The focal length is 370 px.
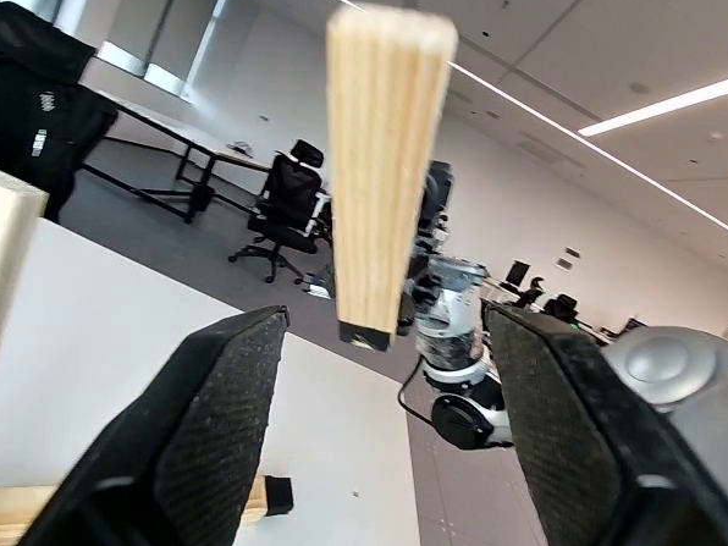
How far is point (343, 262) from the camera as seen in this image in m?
0.196

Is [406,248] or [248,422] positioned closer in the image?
[248,422]

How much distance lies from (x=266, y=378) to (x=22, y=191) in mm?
169

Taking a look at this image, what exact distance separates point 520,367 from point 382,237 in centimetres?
11.3

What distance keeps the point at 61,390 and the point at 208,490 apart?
405 millimetres

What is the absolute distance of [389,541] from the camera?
37.5 cm

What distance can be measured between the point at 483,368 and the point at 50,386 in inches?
16.74

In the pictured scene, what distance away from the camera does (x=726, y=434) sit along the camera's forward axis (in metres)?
0.211

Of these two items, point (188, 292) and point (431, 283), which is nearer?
point (431, 283)

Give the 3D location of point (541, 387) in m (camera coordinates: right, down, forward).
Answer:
(0.033, 0.021, 0.066)

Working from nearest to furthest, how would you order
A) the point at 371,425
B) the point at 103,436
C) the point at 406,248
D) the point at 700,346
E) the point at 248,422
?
the point at 103,436 → the point at 248,422 → the point at 406,248 → the point at 700,346 → the point at 371,425

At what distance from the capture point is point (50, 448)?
11.98 inches

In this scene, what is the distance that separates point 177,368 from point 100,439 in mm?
14

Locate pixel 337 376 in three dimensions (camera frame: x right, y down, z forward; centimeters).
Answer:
(-4.4, 17.7, 62.4)

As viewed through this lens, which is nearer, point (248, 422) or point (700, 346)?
point (248, 422)

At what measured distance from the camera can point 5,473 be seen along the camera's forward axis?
27.0 centimetres

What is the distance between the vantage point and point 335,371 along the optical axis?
2.096 feet

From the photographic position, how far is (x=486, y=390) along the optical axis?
1.252 ft

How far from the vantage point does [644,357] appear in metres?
0.270

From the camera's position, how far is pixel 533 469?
0.069m

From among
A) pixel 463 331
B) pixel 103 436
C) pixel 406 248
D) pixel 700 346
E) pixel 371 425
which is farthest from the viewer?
pixel 371 425

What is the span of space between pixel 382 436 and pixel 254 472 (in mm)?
499

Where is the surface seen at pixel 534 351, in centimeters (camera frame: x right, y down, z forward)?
(3.3, 1.5, 7.0)
